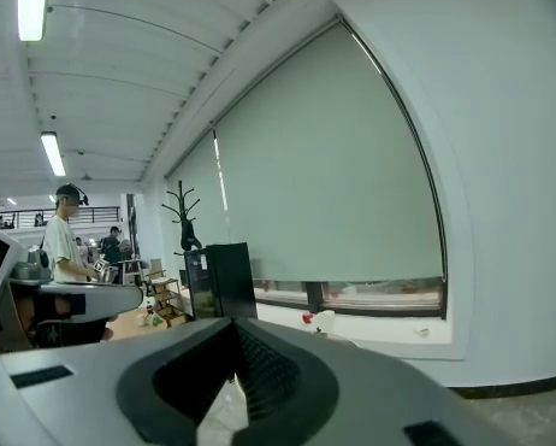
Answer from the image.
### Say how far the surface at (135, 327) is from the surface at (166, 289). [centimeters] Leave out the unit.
136.9

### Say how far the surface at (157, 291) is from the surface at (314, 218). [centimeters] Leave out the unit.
250.7

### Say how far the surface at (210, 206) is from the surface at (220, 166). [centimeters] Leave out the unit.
52.1

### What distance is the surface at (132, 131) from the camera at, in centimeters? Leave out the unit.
200.8

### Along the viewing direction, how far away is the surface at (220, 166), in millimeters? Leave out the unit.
2006

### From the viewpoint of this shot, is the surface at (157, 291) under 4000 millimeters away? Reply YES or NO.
YES

